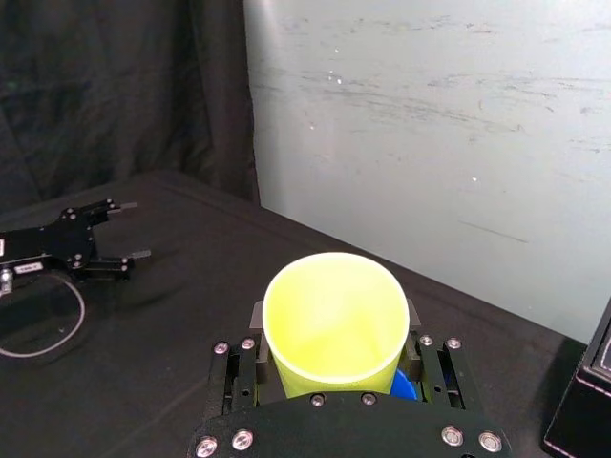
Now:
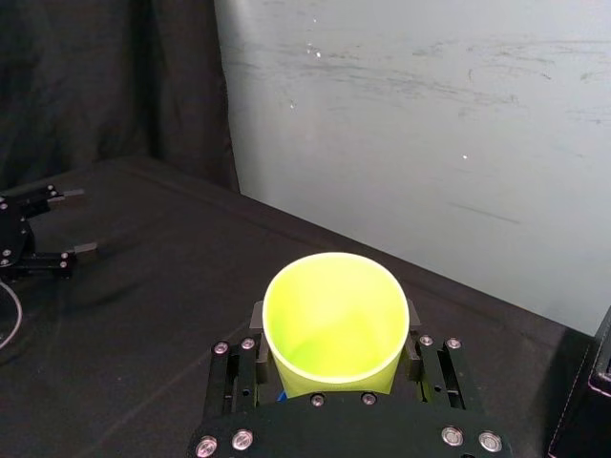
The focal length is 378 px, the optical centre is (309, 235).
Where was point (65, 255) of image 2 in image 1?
[125, 260]
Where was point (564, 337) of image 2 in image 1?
[563, 344]
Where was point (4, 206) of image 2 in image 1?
[73, 216]
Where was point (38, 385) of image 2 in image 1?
[99, 371]
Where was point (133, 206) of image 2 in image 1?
[168, 218]
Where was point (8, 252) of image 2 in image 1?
[79, 256]
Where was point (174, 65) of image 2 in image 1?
[205, 88]
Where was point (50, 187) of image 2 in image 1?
[108, 200]
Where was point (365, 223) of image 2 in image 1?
[379, 239]
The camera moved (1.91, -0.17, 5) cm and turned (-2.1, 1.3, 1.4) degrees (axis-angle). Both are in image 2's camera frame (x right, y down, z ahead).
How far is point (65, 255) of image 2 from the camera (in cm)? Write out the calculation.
Match in image 1: (125, 260)
Lens distortion: small
Without the rotation = (125, 260) rotated by (2.1, -1.3, -1.4) degrees = (115, 251)
Parallax in x = 115 - 65 = 50 px
Pixels from centre = 115 - 309 = -194 px
Depth = (focal length * move right - pixels from centre * move ahead) / parallax = (378 * 1.91 - (-194) * 5) / 50 = (721.98 - (-970)) / 50 = 1691.98 / 50 = 33.8 cm
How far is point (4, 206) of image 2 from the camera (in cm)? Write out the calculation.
Match in image 1: (73, 216)
Lens distortion: small
Without the rotation = (73, 216) rotated by (2.1, -1.3, -1.4) degrees = (60, 208)
Parallax in x = 60 - 4 = 56 px
Pixels from centre = 60 - 309 = -249 px
Depth = (focal length * move right - pixels from centre * move ahead) / parallax = (378 * 1.91 - (-249) * 5) / 56 = (721.98 - (-1245)) / 56 = 1966.98 / 56 = 35.1 cm
